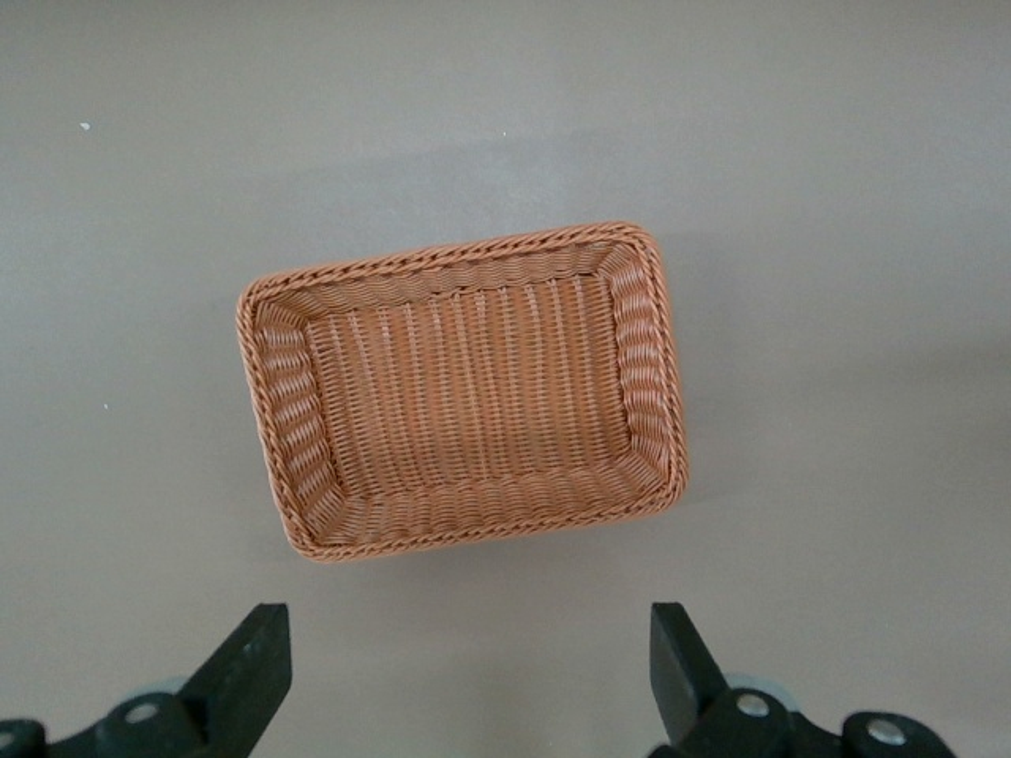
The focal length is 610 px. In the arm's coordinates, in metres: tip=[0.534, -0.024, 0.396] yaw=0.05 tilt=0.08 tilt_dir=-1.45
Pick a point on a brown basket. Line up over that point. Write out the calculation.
Brown basket: at (476, 390)
Going straight down, the gripper lands at: (496, 382)
Offset right in the image ≈ -0.017 m
Offset up in the image ≈ -0.007 m
Image right, in the arm's axes = (cos(yaw), sin(yaw)) = (cos(0.05), sin(0.05)) = (0.999, 0.050)
Image up, in the arm's axes = (-sin(yaw), cos(yaw)) = (-0.050, 0.999)
Move = offset right × image right + offset up × image up = -0.017 × (0.999, 0.050) + (-0.007) × (-0.050, 0.999) = (-0.017, -0.008) m
New position = tip + move = (0.534, -0.024) + (-0.017, -0.008) = (0.517, -0.032) m
Length of the move = √((-0.017)² + (-0.008)²) = 0.019 m
Lined up before the move (within 0.02 m)? 0.019 < 0.02, so yes
